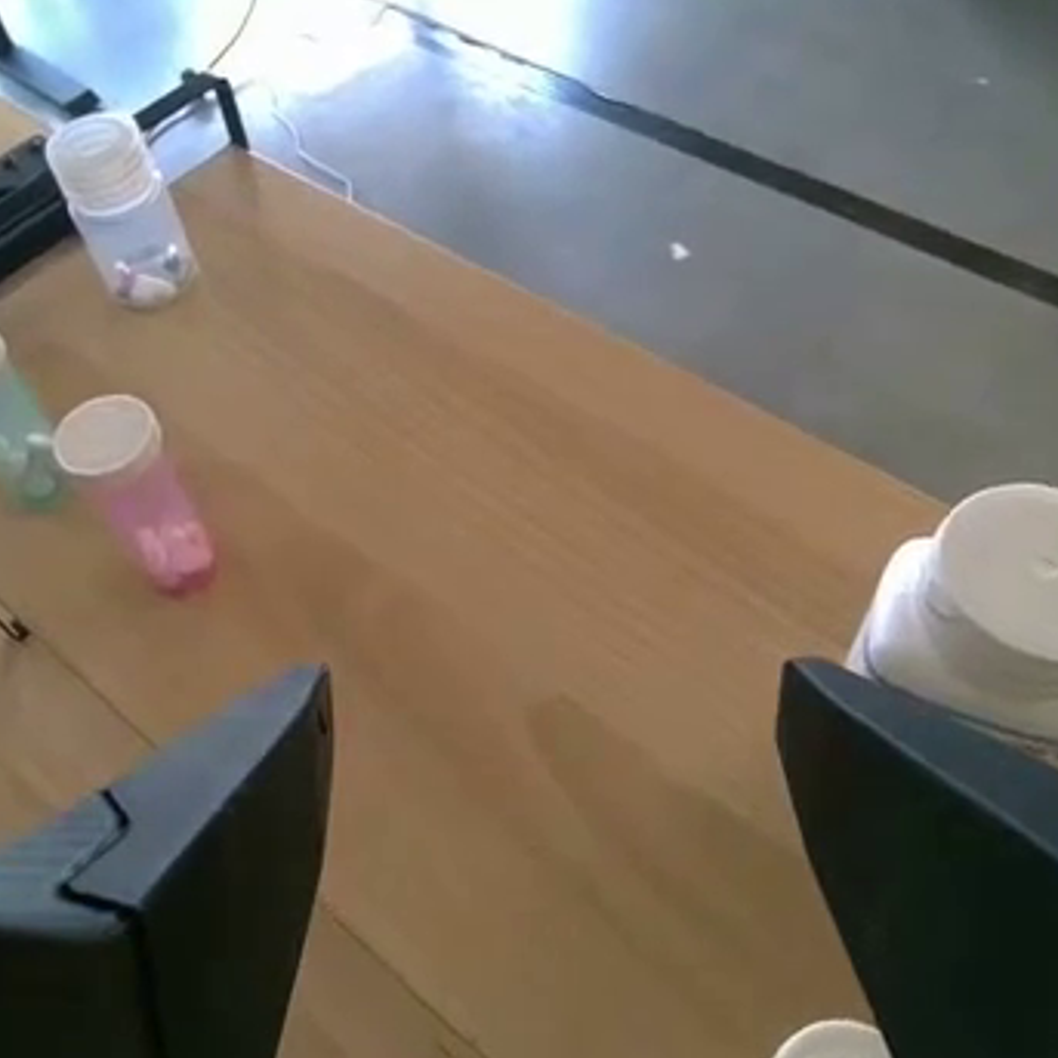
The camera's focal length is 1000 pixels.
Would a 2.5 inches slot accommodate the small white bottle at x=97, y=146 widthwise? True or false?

true

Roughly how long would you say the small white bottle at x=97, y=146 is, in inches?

Around 2.6 inches, longest side.

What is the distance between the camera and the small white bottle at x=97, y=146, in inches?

Depth: 12.7 inches.

